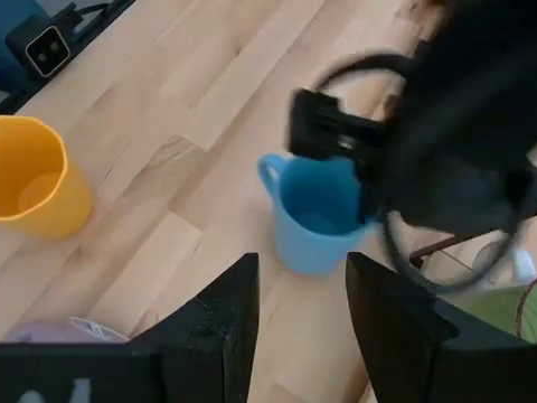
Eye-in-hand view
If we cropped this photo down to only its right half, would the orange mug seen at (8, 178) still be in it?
no
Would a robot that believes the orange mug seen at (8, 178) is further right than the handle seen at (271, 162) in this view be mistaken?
yes
